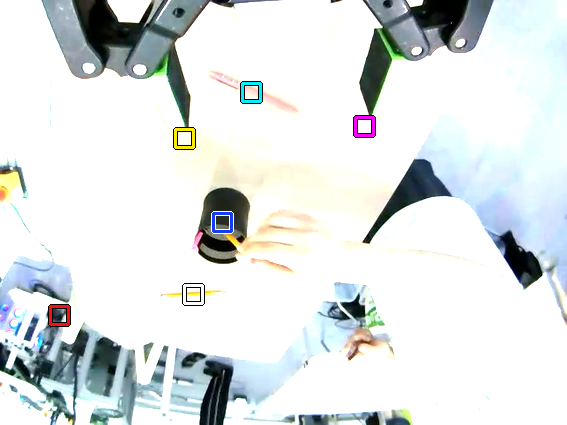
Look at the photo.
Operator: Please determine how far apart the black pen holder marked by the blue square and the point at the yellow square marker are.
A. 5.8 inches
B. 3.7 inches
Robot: A.
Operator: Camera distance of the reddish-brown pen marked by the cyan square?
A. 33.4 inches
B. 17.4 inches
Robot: B.
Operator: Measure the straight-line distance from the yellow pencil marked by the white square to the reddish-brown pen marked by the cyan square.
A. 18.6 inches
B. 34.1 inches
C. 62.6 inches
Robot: A.
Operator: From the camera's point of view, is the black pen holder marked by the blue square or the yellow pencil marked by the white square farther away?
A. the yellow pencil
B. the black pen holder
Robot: A.
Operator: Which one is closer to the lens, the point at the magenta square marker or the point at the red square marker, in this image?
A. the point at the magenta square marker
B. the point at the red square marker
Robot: A.
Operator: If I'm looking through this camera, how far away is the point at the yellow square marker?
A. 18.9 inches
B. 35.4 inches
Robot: A.
